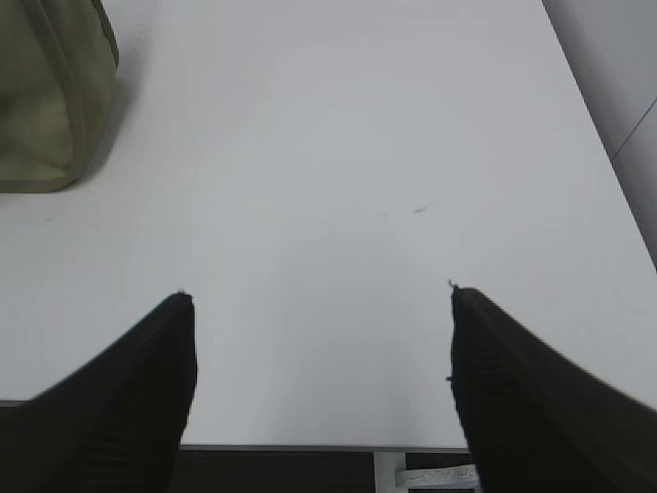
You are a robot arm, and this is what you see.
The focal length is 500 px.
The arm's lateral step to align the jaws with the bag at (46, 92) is 204 millimetres to the left.
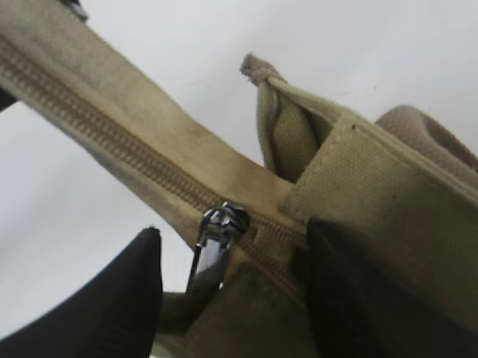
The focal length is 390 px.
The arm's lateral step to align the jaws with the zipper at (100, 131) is 34 millimetres to the left.
